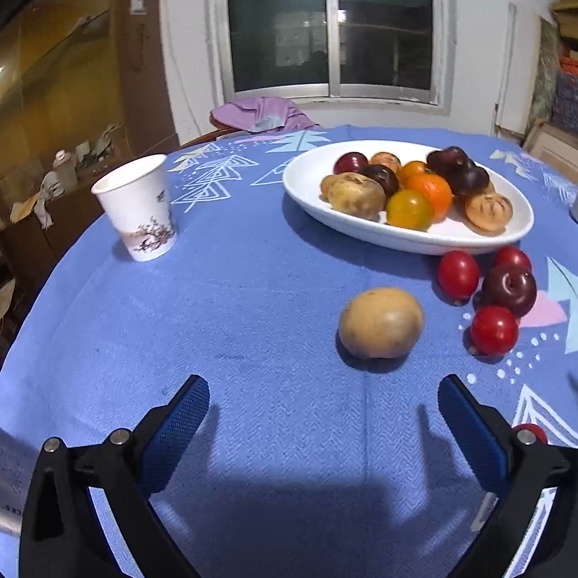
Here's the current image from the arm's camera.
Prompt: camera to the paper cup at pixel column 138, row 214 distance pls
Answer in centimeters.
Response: 19.0

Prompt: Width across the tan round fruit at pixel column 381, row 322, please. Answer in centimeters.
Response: 4.3

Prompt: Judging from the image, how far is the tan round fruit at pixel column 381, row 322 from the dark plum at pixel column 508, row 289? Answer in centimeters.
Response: 9.2

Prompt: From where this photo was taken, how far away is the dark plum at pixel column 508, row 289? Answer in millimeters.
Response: 146

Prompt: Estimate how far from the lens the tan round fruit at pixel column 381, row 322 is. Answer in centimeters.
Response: 12.8

